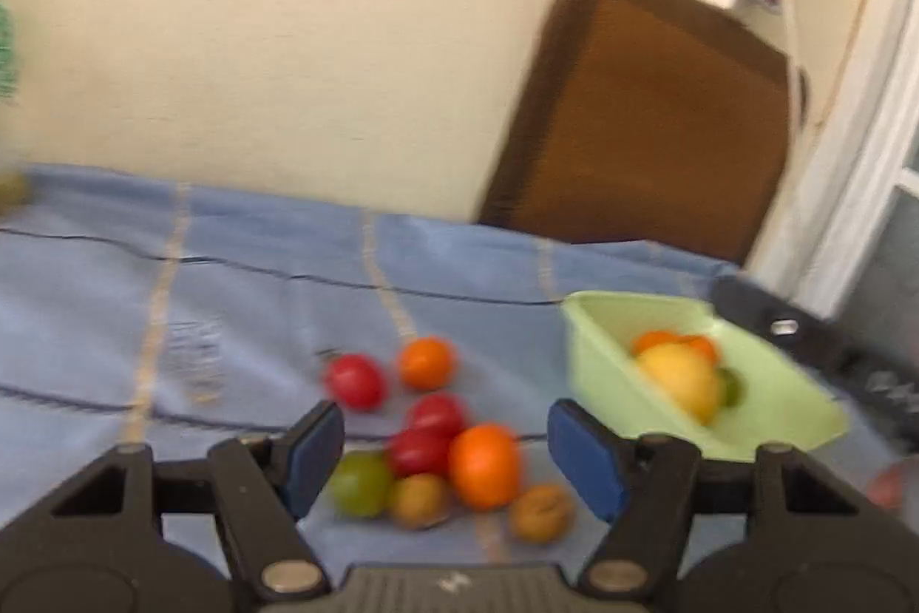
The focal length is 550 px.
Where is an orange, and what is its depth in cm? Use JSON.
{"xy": [483, 458], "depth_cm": 22.8}
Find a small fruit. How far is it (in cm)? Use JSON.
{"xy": [541, 514], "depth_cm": 21.9}
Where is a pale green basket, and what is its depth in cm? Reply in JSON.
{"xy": [783, 404], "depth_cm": 35.4}
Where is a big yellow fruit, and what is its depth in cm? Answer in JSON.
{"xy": [681, 370], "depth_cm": 29.6}
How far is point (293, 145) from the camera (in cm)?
43.9
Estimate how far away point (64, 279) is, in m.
0.280
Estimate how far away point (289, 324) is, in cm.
32.4
